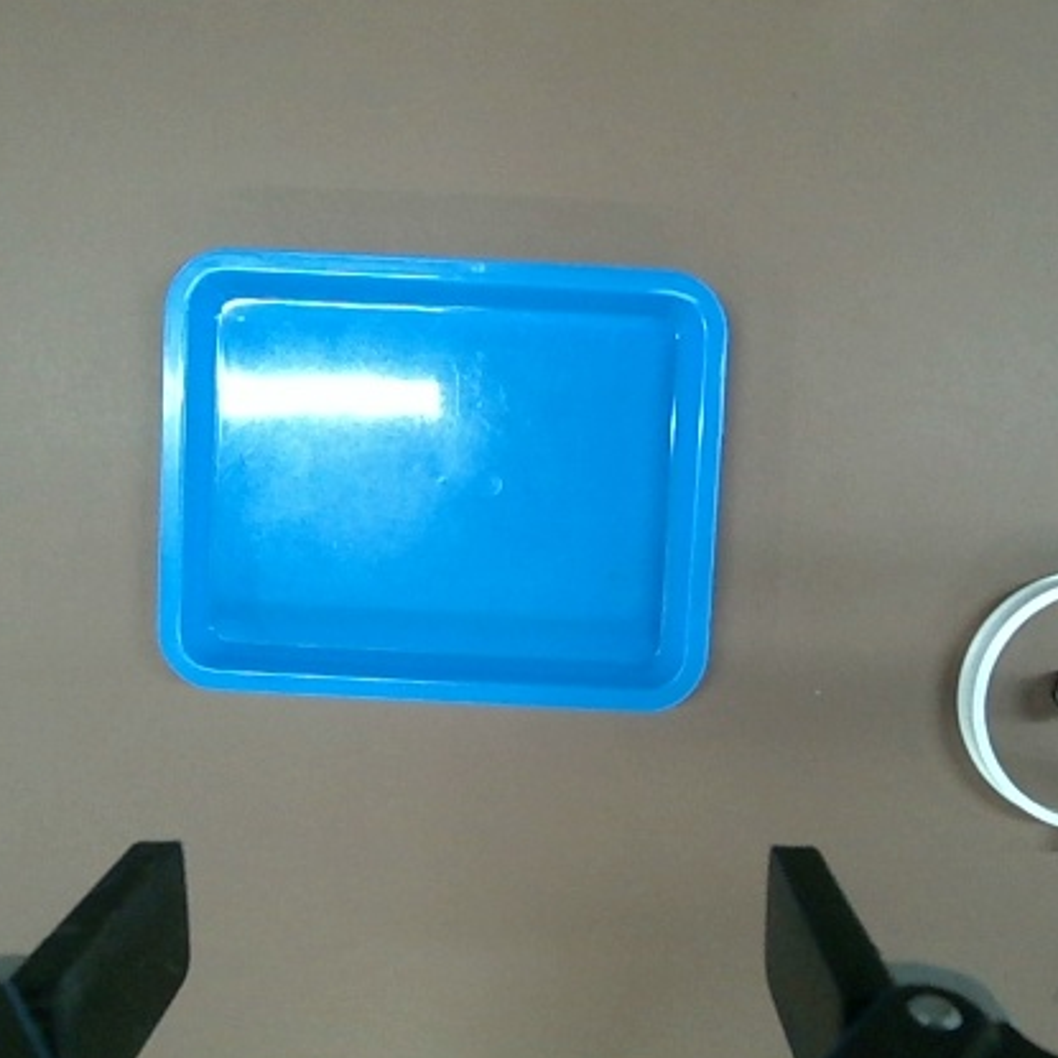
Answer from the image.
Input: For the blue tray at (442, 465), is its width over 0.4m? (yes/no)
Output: no
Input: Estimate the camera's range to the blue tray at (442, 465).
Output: Roughly 0.616m.
